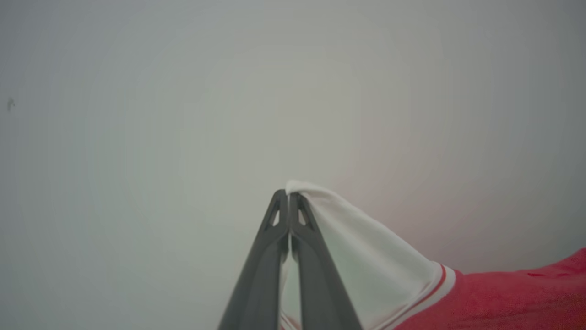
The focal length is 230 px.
camera depth of the point at (x=147, y=202) - 0.266 m
the point at (x=308, y=141) camera range - 0.285 m
3D distance between the point at (x=55, y=100) and the point at (x=308, y=141) - 0.294 m
